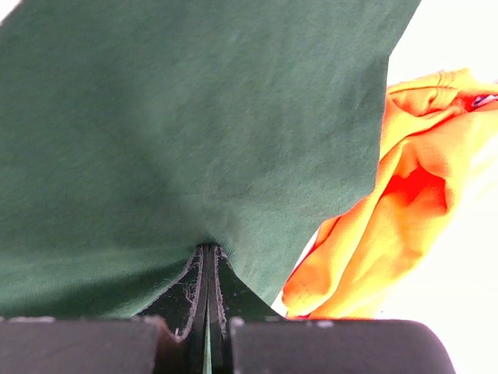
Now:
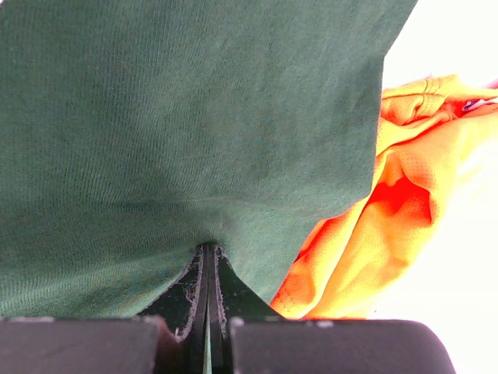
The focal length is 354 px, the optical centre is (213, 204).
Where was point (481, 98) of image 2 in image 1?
[490, 94]
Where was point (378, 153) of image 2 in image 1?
[392, 145]
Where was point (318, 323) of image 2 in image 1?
on the gripper
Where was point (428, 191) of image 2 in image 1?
[443, 180]
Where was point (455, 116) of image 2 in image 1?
[465, 111]
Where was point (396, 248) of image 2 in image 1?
[410, 239]
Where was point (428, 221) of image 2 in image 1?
[444, 210]
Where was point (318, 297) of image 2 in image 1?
[334, 288]
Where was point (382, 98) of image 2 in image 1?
[396, 91]
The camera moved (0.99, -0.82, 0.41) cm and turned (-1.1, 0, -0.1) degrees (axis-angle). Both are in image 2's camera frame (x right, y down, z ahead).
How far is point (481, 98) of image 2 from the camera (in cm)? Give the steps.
Same point in image 1: (490, 94)
Lens distortion: small
Corrected for the turn = (490, 94) rotated by (1.1, 0, 0.1) degrees = (492, 87)
Parallax in x = 492 − 481 = 11 px
Pixels from centre = 492 − 213 = 279 px
Depth = (focal length × move right − pixels from centre × move ahead) / parallax = (354 × 0.99 − 279 × 0.41) / 11 = (350.46 − 114.39) / 11 = 236.07 / 11 = 21.5 cm
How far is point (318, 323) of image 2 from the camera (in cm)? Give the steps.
Same point in image 1: it moves with the camera, so can't triangulate
Depth ≈ 3.4 cm
